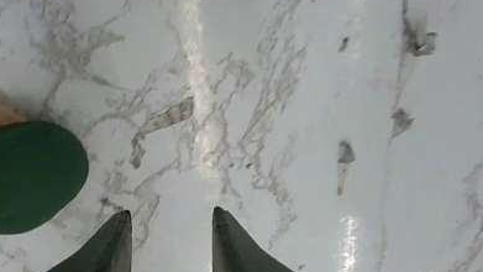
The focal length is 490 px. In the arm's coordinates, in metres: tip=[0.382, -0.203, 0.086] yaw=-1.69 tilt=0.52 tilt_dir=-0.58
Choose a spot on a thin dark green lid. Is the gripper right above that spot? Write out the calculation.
Thin dark green lid: at (25, 170)
Spot straight below the gripper: (131, 139)
Gap right in the image ≈ -0.045 m
Gap up in the image ≈ -0.002 m
Image right, in the arm's axes = (cos(yaw), sin(yaw)) = (cos(-1.69), sin(-1.69)) = (-0.119, -0.993)
Image up, in the arm's axes = (-sin(yaw), cos(yaw)) = (0.993, -0.119)
Move = gap right × image right + gap up × image up = -0.045 × (-0.119, -0.993) + (-0.002) × (0.993, -0.119) = (0.003, 0.045) m
Target = tip + move = (0.382, -0.203) + (0.003, 0.045) = (0.385, -0.158) m
Length of the move = √(0.003² + 0.045²) = 0.045 m
Lined up (within 0.02 m)? 0.045 ≥ 0.02, so no
